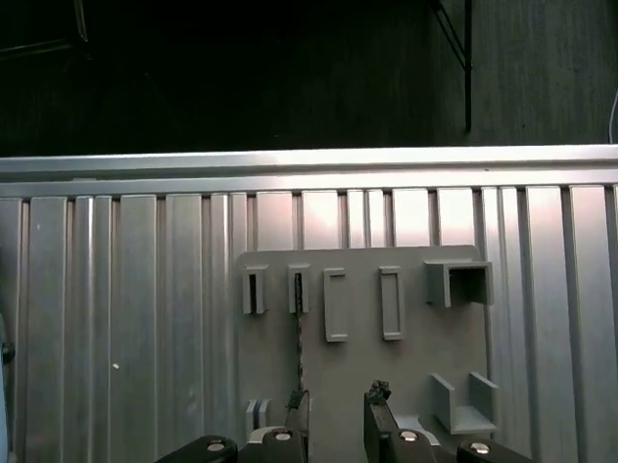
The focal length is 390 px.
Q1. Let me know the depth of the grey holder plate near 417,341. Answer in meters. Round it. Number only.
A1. 0.33

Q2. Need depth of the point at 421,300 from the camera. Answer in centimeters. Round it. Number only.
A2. 33

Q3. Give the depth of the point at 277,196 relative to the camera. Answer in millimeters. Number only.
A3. 340

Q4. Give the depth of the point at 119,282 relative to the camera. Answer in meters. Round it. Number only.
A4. 0.33

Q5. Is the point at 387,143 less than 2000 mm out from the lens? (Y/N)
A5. Y

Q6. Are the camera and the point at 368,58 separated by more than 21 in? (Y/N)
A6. Y

